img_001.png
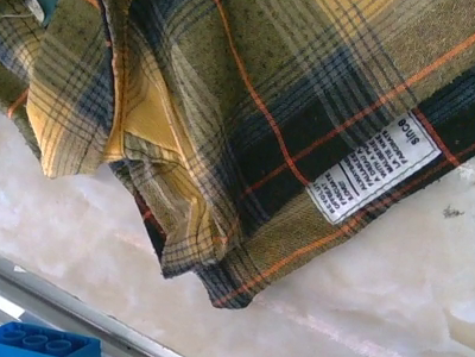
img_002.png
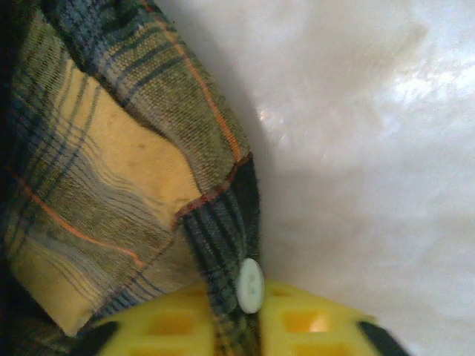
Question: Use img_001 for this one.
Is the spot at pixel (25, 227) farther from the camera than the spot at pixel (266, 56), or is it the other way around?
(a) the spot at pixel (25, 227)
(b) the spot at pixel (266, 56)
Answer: (a)

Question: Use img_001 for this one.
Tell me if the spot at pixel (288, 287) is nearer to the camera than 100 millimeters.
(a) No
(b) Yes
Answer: (a)

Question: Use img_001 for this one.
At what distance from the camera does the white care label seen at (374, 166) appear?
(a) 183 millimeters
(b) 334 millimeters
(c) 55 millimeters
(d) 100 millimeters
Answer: (a)

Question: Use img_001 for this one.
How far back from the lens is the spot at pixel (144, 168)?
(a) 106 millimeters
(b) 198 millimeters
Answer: (b)

